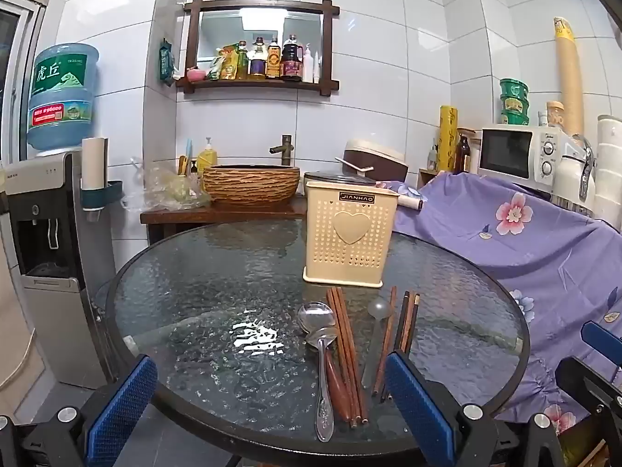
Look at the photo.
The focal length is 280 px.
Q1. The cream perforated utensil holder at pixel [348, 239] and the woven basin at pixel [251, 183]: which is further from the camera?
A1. woven basin

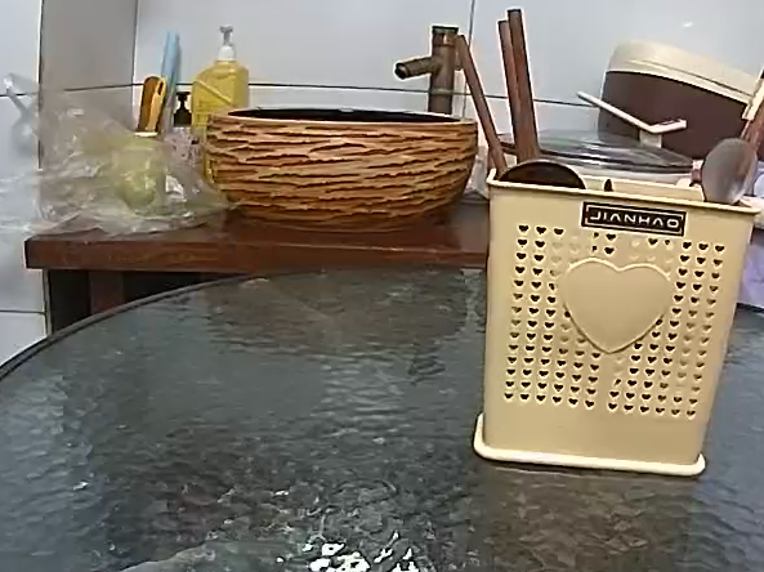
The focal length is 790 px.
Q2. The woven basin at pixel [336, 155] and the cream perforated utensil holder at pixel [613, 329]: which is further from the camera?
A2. woven basin

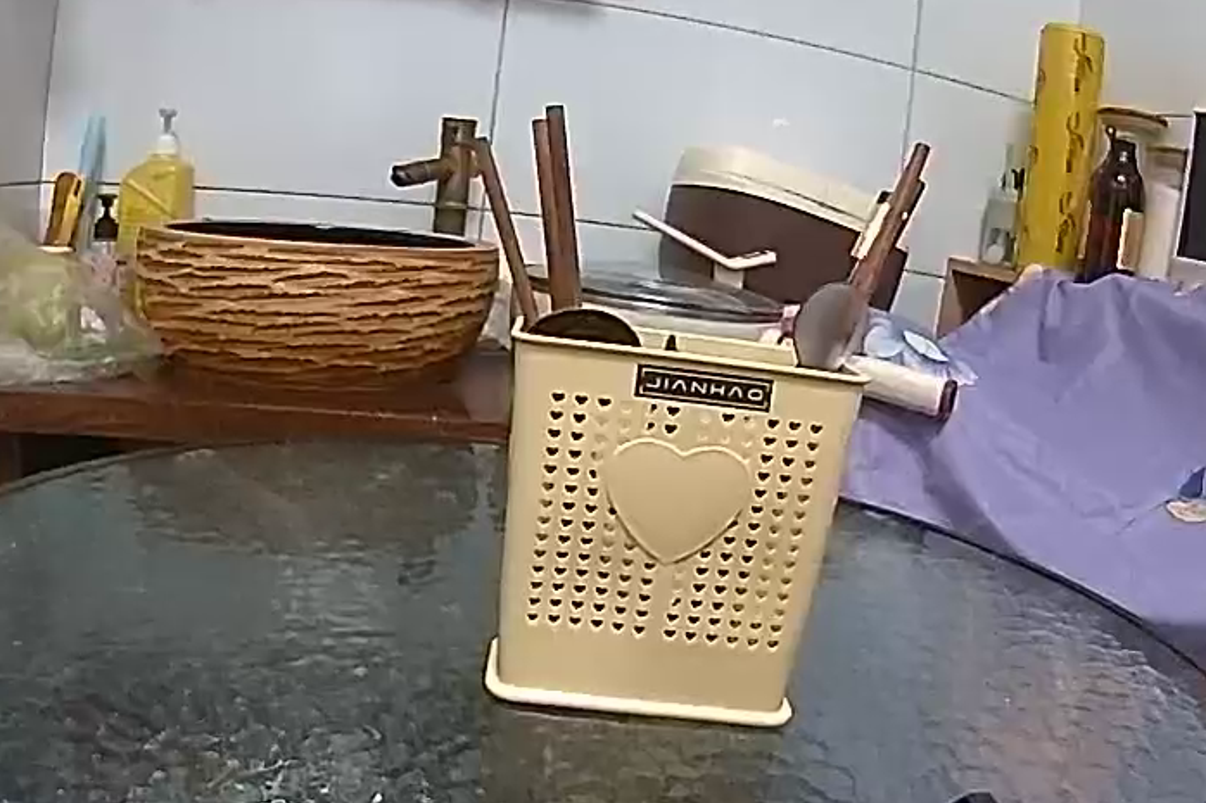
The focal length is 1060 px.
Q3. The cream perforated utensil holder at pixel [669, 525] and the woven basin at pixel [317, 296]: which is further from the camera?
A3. woven basin

